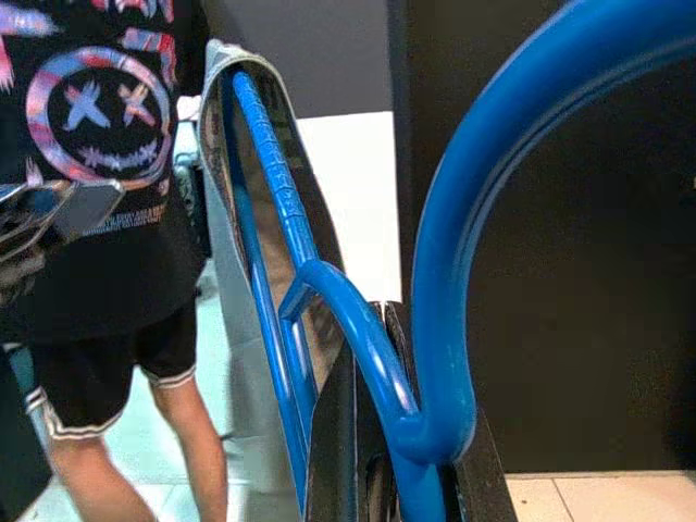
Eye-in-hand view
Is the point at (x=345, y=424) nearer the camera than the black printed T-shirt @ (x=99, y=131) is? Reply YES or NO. YES
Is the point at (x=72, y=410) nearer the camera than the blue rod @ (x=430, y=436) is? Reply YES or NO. NO
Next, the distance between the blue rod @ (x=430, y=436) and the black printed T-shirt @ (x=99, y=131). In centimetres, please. 58.5 centimetres
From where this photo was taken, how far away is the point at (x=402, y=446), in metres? 0.063 metres
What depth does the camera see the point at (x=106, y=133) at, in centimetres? 53.1 centimetres
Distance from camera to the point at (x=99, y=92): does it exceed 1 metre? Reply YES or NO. NO
